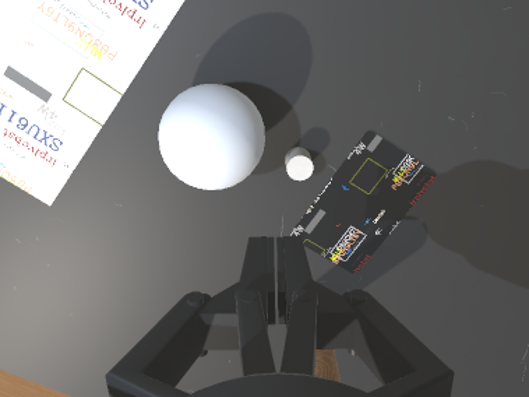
Per the wrist feed, pointing the jaws at the ball at [211, 136] needs a move up.
Per the wrist feed, pointing the jaws at pixel [32, 60] needs a move up.
Along where the gripper points, the separation between its tips and the ball at [211, 136] is 69 mm.
